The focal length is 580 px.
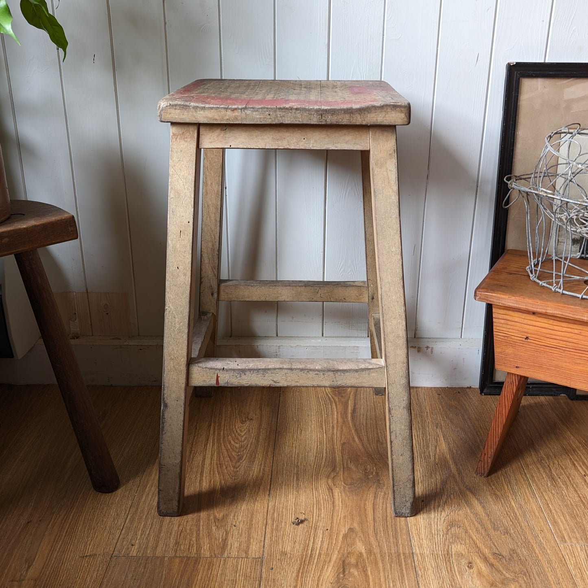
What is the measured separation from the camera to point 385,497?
1.07m

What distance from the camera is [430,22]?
1.17 meters

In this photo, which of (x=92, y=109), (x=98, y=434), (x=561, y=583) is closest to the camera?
(x=561, y=583)

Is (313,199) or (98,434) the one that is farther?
(313,199)

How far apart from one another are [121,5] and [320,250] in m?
0.66

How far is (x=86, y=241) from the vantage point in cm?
136

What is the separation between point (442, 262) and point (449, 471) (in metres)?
0.48

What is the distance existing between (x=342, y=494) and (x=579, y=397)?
26.5 inches

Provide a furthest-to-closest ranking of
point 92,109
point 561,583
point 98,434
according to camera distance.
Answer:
point 92,109, point 98,434, point 561,583

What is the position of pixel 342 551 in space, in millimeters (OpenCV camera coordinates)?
(79, 423, 950)

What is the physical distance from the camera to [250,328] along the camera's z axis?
1.44m

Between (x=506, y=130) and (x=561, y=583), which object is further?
(x=506, y=130)

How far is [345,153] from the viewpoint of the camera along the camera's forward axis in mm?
1272

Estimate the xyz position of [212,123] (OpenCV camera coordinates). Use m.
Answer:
(-0.12, -0.25, 0.85)

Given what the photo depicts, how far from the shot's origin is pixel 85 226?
135 centimetres

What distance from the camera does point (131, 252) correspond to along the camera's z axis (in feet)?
4.49

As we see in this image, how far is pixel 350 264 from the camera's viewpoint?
1.38m

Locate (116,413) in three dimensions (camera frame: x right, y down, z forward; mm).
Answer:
(-410, 276, 1335)

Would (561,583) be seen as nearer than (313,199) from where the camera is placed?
Yes

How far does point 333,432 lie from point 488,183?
652 millimetres

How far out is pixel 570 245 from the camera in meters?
0.98

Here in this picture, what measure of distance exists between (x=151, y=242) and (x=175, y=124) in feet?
1.78

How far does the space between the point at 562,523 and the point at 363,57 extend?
0.96m
